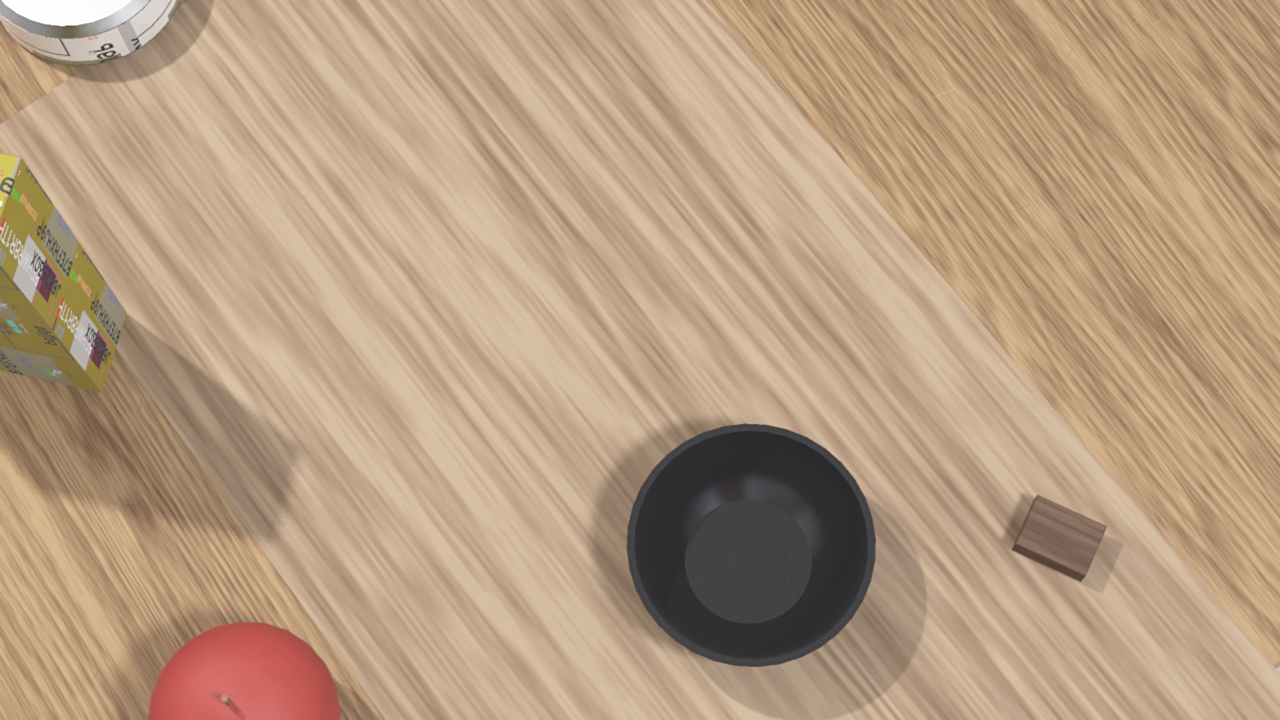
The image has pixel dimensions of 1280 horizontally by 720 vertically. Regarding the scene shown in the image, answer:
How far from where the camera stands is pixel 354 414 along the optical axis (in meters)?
0.95

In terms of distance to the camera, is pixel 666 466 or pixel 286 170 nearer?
pixel 666 466

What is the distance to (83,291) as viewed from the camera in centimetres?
89.9

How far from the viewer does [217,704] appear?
0.84m

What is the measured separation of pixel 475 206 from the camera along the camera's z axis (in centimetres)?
97.6

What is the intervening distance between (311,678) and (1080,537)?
1.017 ft

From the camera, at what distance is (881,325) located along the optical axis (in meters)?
0.96

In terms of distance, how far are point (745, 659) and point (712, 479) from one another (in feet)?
0.27

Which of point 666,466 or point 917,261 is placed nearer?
point 666,466

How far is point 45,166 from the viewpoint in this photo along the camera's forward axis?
983 mm

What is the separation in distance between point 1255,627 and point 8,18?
0.58 meters

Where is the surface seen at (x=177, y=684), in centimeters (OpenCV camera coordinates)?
(-17.3, 12.1, 85.3)

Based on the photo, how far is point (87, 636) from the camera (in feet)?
3.02

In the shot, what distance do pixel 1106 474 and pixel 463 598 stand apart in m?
0.27

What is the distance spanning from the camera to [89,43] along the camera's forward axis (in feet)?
3.19

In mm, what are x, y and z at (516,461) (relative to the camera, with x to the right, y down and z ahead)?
(-51, 42, 941)

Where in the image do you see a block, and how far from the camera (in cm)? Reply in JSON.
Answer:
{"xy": [1059, 538], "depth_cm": 91.7}
